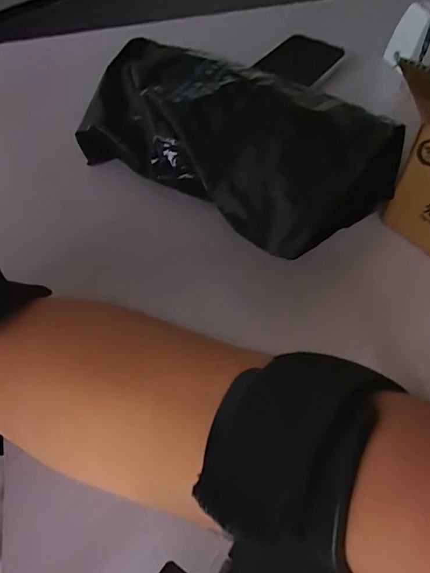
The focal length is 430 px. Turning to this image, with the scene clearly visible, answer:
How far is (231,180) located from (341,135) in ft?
0.270

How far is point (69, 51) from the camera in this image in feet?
1.724

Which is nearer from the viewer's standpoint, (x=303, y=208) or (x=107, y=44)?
(x=303, y=208)

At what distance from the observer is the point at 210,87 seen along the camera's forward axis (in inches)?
13.15

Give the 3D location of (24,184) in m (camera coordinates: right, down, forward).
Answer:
(-0.212, -0.113, 0.477)

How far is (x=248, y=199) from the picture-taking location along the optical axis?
0.288 meters

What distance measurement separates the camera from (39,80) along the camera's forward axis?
2.006 ft

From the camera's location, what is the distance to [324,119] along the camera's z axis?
0.990ft

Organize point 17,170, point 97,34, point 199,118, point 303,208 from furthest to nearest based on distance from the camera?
point 97,34, point 17,170, point 199,118, point 303,208

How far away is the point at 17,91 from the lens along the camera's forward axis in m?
0.649

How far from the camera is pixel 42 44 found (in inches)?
20.48

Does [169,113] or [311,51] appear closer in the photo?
[169,113]

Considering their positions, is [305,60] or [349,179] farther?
[305,60]

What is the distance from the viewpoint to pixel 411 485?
7.4 cm

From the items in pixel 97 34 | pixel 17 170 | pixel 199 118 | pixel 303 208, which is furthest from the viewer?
pixel 97 34

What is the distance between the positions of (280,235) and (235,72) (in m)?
0.155

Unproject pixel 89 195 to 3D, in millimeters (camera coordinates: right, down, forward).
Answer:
(-136, -99, 464)

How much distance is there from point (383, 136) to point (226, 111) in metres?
0.116

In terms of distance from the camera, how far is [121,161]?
38.1 centimetres

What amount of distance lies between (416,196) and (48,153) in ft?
1.106

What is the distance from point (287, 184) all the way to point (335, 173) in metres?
0.034

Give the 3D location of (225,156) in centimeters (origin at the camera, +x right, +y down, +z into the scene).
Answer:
(0.8, -9.5, 31.1)

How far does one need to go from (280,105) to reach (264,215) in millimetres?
92
